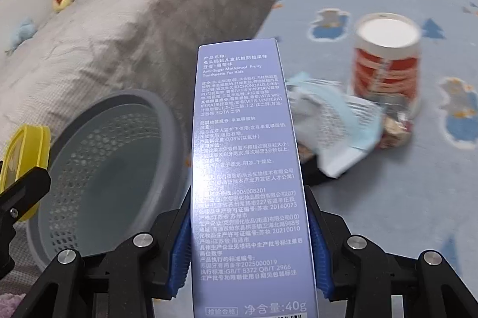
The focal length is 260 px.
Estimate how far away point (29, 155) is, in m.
0.124
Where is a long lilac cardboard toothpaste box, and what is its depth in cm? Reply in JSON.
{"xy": [253, 270], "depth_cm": 8.1}
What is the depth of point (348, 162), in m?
0.156
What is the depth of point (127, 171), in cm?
42.3
